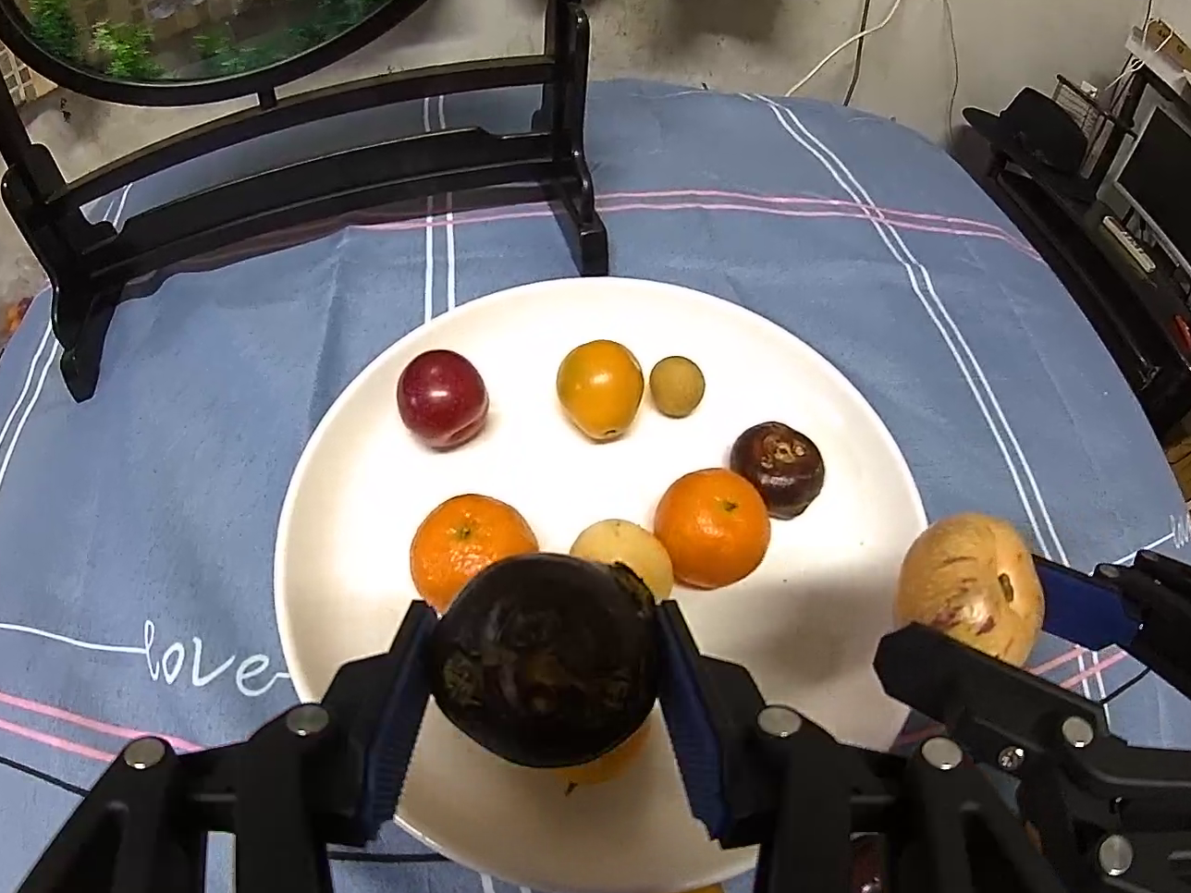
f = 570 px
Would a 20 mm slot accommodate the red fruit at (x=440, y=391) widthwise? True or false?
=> False.
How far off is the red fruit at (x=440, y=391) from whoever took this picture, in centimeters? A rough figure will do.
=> Approx. 22 cm.
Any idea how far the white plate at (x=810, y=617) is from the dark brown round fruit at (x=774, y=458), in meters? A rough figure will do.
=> Approx. 0.07 m.
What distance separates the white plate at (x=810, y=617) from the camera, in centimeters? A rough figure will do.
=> Approx. 20 cm.
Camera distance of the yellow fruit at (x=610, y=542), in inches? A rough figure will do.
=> Approx. 7 in.
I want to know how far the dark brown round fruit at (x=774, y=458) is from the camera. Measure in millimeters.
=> Approx. 215 mm.
